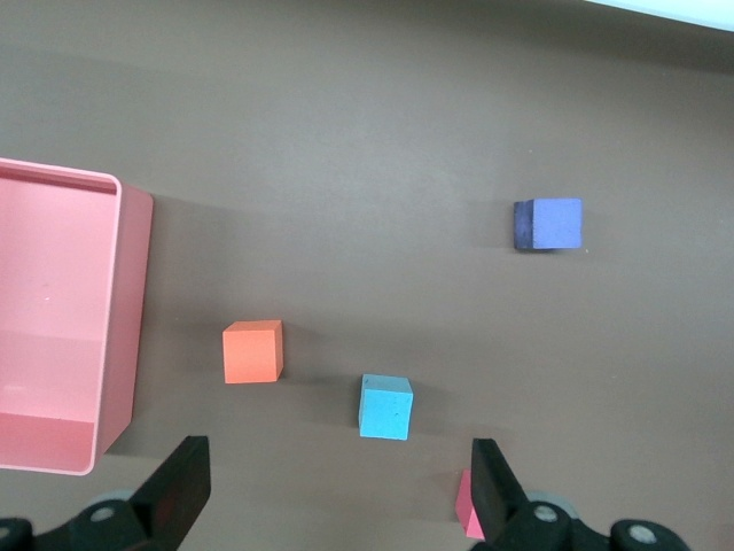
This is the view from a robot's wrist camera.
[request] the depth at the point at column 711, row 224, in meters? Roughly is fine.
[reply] 0.60m
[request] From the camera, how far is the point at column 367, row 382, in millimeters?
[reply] 553mm
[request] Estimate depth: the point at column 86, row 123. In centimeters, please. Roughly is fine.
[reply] 54cm
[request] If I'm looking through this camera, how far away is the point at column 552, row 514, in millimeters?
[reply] 102mm
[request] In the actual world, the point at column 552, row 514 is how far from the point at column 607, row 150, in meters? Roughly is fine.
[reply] 0.59m
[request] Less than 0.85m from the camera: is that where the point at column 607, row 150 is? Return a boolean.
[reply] true
